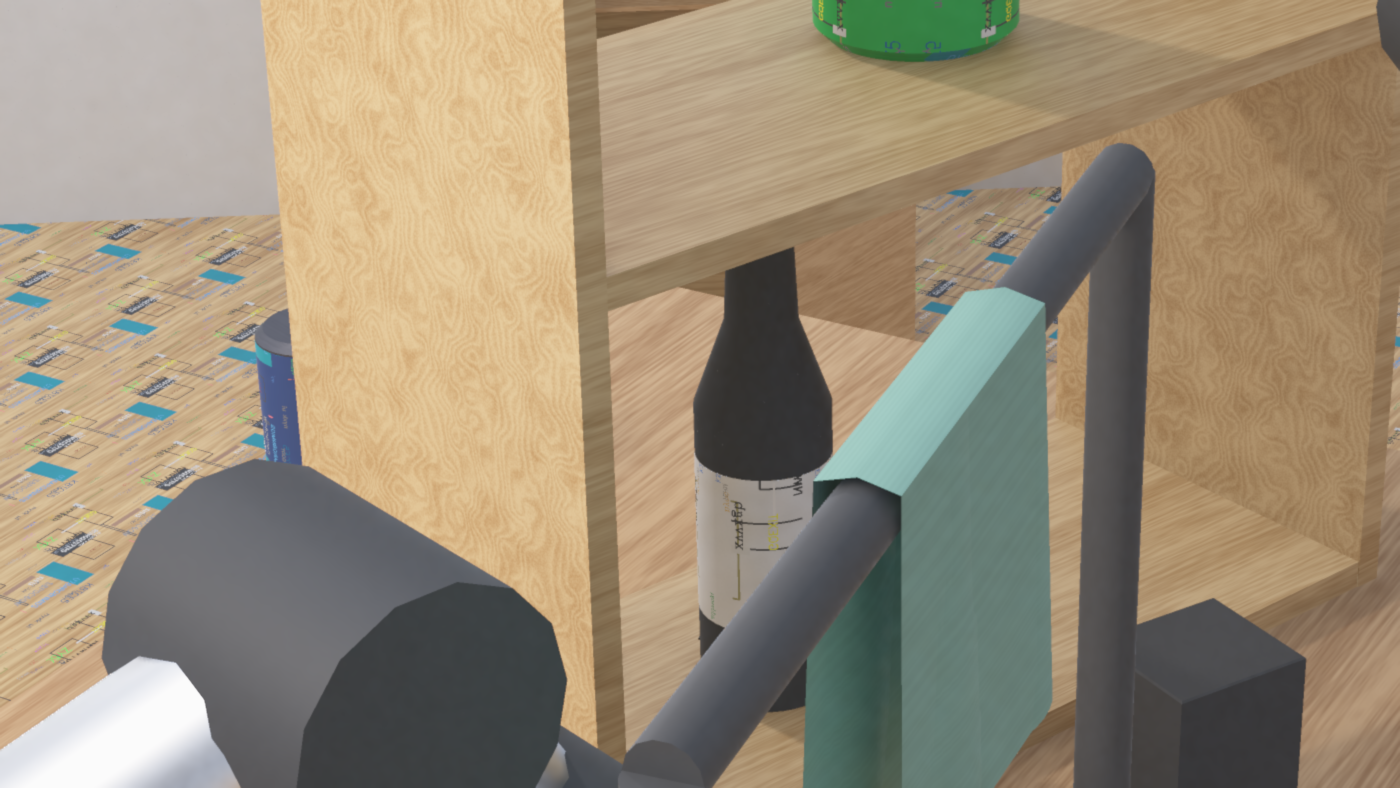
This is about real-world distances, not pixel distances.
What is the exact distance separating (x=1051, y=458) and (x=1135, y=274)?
0.533 meters

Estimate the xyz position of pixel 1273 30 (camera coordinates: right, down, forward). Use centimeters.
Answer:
(24.5, -15.5, 135.6)

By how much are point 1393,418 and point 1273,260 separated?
201.7cm

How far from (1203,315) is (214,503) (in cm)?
66.7

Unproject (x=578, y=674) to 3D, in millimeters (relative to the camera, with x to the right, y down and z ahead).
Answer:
(-46, 107, 1212)

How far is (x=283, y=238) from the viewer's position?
129.6 centimetres

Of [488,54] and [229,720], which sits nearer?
[229,720]

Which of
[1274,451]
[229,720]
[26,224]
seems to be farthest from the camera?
[26,224]

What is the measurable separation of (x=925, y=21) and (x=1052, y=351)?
232.3 centimetres

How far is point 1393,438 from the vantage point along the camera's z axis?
3402 millimetres

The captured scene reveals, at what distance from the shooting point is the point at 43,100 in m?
3.960

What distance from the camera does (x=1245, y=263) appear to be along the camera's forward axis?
150.4 cm

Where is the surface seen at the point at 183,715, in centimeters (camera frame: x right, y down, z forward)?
(-15.9, 9.9, 97.5)

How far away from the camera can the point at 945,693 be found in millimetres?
906

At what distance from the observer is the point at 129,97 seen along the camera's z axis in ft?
12.998

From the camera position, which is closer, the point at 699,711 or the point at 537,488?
the point at 699,711

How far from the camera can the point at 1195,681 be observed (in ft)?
4.127

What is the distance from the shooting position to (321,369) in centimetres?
130.4

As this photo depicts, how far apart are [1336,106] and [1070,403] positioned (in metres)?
0.264

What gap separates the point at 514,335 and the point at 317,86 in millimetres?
141

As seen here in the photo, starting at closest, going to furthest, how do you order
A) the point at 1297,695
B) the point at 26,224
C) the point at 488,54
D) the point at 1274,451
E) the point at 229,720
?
the point at 229,720 → the point at 488,54 → the point at 1297,695 → the point at 1274,451 → the point at 26,224

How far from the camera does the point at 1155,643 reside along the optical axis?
128.5cm
